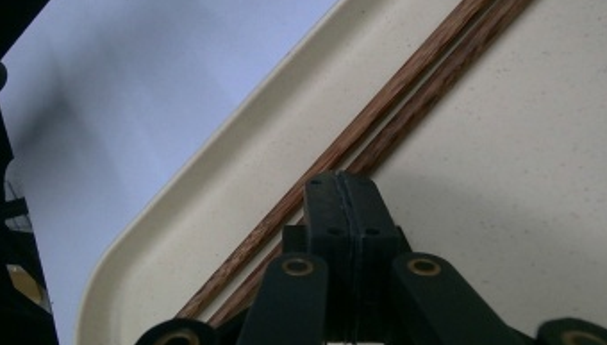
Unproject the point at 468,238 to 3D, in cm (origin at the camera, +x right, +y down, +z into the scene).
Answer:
(4.2, 1.7, 9.9)

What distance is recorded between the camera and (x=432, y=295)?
0.060m

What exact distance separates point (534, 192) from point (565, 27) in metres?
0.045

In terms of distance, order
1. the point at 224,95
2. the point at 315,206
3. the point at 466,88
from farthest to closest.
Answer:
the point at 224,95 → the point at 466,88 → the point at 315,206

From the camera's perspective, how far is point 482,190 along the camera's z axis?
100 mm

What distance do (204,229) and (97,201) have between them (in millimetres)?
72

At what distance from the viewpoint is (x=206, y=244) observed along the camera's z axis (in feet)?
0.457

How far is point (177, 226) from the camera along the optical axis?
0.147 metres

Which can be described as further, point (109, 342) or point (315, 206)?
point (109, 342)

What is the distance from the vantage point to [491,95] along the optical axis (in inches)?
4.19

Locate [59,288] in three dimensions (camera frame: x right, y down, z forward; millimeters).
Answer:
(-111, 53, 175)

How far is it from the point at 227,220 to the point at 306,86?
5.5 cm

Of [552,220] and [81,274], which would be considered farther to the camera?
[81,274]

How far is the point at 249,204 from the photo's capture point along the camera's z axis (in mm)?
135

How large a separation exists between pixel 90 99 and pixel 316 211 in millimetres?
182

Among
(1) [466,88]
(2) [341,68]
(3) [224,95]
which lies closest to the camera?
(1) [466,88]

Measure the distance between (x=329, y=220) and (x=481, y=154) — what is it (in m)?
0.051

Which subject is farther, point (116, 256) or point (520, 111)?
point (116, 256)

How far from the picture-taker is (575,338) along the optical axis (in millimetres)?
53

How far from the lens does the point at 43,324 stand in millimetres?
330

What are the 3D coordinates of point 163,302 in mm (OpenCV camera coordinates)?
(-51, 48, 140)

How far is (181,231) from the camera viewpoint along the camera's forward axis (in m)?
0.146

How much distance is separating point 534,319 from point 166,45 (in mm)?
185
